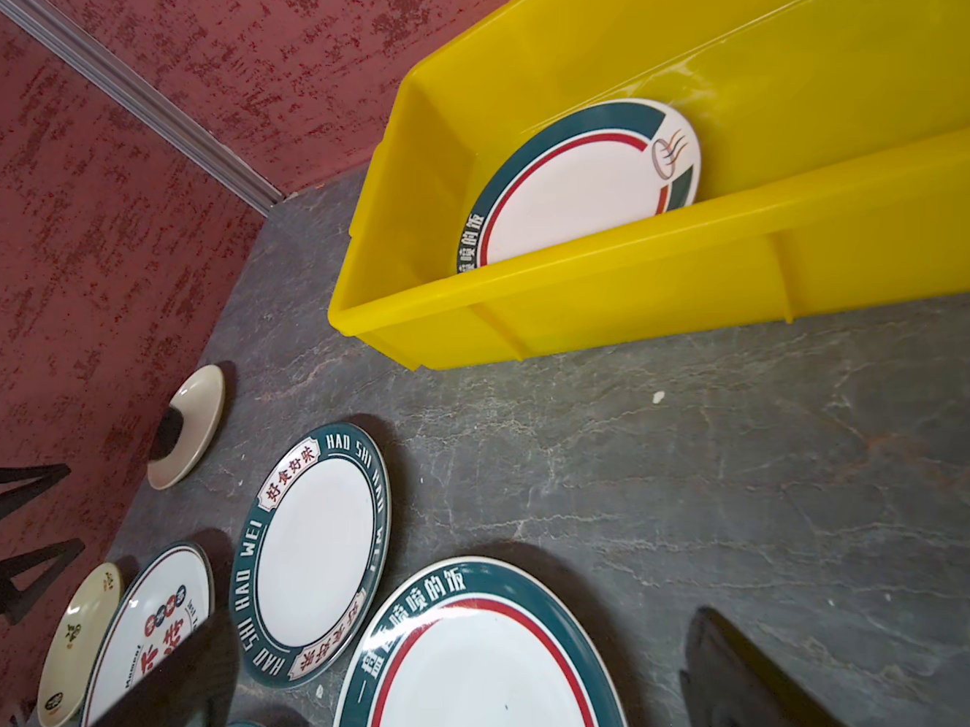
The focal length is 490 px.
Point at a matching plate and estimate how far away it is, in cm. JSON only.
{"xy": [584, 185], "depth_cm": 35.6}
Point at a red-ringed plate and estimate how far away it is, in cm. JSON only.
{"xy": [483, 696], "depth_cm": 25.9}
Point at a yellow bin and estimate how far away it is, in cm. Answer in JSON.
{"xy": [673, 277], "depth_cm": 23.4}
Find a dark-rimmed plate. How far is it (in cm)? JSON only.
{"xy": [311, 553], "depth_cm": 39.1}
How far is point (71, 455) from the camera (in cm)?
65.1
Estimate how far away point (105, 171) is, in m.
0.677
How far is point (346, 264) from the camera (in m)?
0.350
